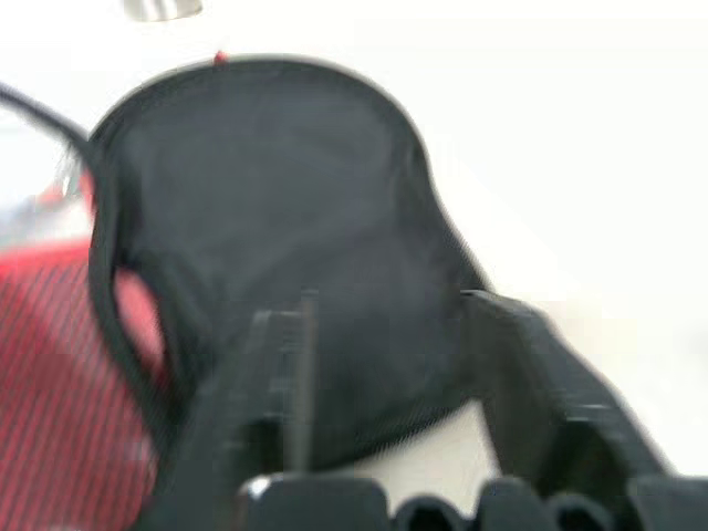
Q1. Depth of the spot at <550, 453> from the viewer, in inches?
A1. About 2.5 in from the camera.

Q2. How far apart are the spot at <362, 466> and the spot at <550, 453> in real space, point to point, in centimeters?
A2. approx 11.1 cm

